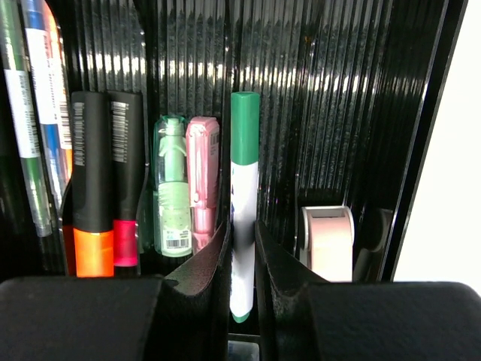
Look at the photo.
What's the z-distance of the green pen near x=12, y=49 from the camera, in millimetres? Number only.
154
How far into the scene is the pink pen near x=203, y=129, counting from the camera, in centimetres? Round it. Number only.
15
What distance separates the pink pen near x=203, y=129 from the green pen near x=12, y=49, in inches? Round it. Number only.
4
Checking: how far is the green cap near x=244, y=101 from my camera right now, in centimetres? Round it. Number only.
12
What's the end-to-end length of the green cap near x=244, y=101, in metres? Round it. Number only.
0.03
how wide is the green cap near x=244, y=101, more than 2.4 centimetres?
No.
